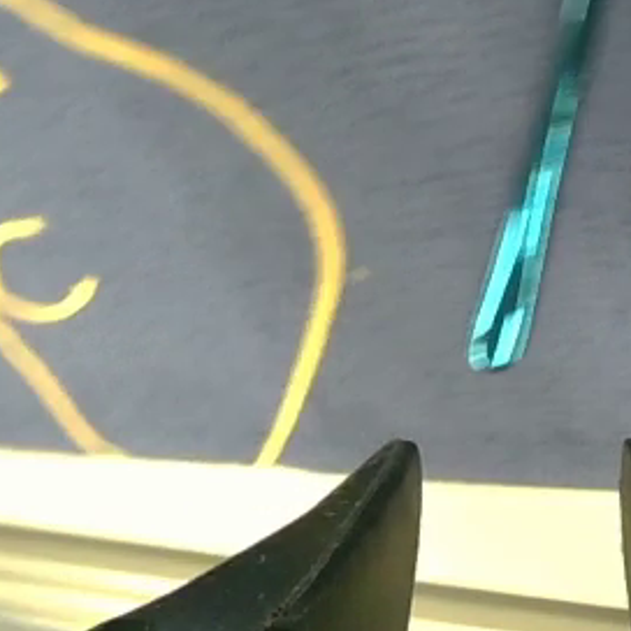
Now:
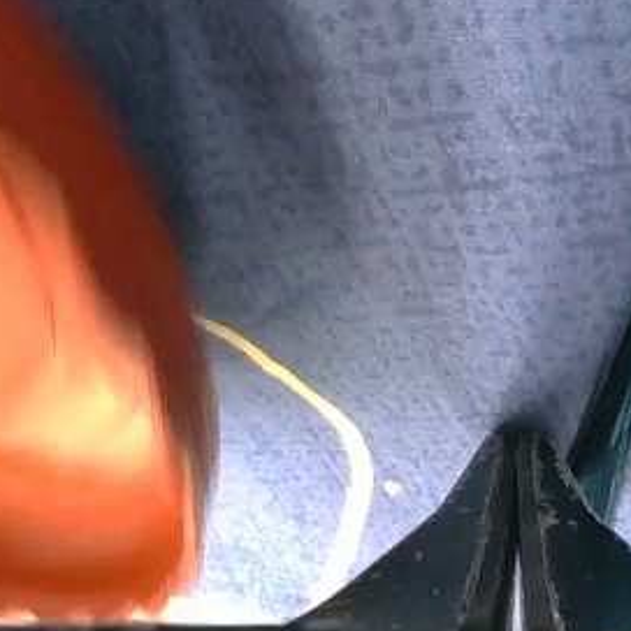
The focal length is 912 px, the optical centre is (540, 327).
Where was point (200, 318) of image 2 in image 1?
hidden
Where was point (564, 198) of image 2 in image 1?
out of view
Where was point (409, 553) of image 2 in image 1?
on the gripper
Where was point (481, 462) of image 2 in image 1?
on the gripper
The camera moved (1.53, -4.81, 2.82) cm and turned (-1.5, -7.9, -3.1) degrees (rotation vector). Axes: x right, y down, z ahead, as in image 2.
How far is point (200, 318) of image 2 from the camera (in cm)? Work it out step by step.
Same point in image 1: hidden, so can't triangulate
Depth by eye ≈ 14.1 cm
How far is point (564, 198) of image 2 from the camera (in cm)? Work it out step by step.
Same point in image 1: out of view, so can't triangulate
Depth by eye ≈ 10.0 cm
